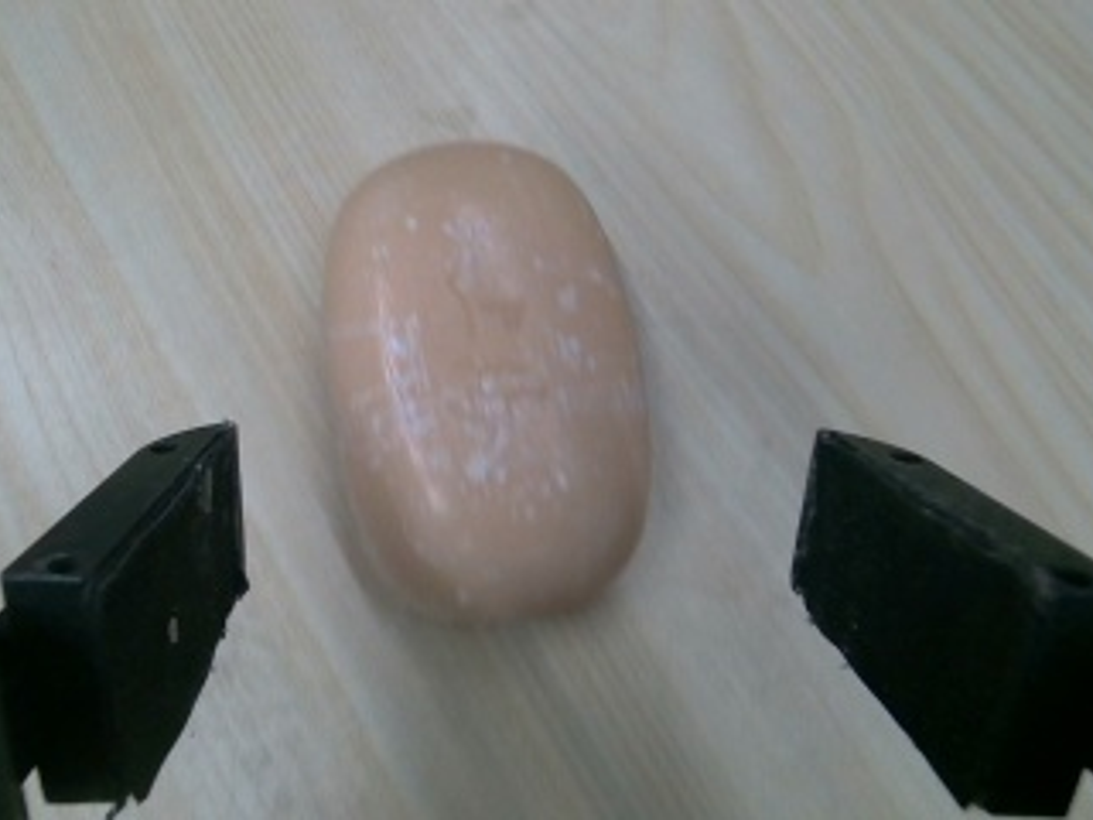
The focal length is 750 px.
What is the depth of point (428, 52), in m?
0.170
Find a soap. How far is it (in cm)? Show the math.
Location: (486, 374)
Opposite edges: (456, 146), (515, 617)
Span in the image = √((515 - 456)² + (617 - 146)²) = 475 px
Real span ≈ 8.9 cm
Depth = focal length · real span / span in the image = 750 · 8.9 / 475 = 14.1 cm
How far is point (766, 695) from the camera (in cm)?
14.8
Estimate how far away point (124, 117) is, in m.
0.165
